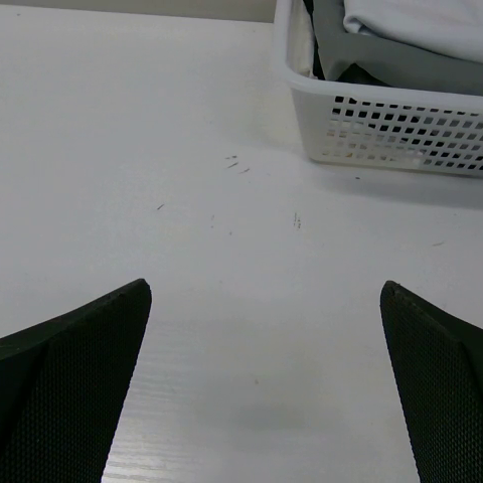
(1) which way does the clothing at (473,30) need to move to get to the dark grey cloth at (396,64)? left or right?
Solution: Left.
(2) in this photo, which way does the clothing at (473,30) have to slide to end up at the white plastic basket at (352,125): right or left?
Solution: Left.
(3) Would a 20 centimeters advance of the gripper push its fingertips past the spot where they're even with the clothing at (473,30)?
Solution: No.
(4) Does moving the gripper forward 10 centimeters result in the fingertips passing the dark grey cloth at (396,64)?
Solution: No.
